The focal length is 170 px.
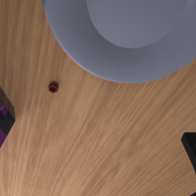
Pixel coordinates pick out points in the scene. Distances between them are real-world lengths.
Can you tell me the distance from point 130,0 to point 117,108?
0.120 meters

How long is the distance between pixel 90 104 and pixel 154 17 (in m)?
0.117

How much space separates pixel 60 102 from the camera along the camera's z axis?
0.212 m

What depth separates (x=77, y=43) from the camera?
15.3cm

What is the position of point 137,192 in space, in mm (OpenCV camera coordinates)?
(82, 195, 357)

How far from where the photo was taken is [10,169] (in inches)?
12.26

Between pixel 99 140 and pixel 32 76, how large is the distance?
0.427 feet

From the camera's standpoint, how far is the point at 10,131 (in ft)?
0.811

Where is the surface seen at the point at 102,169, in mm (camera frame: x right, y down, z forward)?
(9, 125, 304)

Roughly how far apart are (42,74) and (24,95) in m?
0.039

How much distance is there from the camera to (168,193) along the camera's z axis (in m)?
0.358

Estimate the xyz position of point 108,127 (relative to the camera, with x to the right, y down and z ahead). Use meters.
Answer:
(0.014, 0.041, 0.237)

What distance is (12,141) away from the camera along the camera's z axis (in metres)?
0.261

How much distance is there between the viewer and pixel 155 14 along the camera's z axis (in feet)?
0.470

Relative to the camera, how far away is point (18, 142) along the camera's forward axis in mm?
263

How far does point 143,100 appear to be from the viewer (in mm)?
206
